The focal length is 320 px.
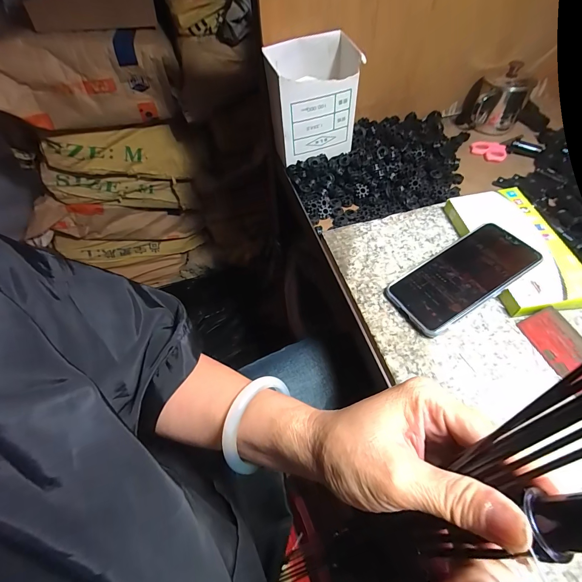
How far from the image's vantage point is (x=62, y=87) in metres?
0.706

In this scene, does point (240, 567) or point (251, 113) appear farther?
point (251, 113)

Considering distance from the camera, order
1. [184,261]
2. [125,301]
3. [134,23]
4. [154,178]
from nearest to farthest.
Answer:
[125,301], [134,23], [154,178], [184,261]

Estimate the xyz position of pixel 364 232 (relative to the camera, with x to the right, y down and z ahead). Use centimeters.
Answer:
(9.9, -7.9, 42.5)

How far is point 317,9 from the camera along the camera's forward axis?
1.408 feet

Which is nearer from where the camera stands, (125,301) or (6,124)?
(125,301)

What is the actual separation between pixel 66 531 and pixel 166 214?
1.122 m

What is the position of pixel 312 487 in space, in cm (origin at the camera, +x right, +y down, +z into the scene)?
(4.7, 43.7, 70.5)

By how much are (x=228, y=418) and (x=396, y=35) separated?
0.580 m

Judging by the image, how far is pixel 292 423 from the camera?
20.0 centimetres

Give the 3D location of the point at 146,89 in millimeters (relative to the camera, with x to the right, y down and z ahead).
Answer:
(-351, -488, 769)

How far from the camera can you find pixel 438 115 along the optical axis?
0.611m

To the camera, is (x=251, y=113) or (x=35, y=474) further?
(x=251, y=113)

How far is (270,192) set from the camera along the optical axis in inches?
43.07

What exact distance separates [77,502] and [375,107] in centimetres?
65.8

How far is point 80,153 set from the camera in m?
0.849

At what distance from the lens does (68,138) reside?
32.65 inches

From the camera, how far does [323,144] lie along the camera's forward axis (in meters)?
0.503

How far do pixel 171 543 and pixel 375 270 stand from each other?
317mm

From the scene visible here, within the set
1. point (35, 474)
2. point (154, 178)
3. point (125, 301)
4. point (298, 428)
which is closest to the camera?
point (35, 474)

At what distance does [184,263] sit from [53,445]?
1.212 m

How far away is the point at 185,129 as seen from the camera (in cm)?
88.1

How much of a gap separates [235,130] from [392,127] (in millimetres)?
527
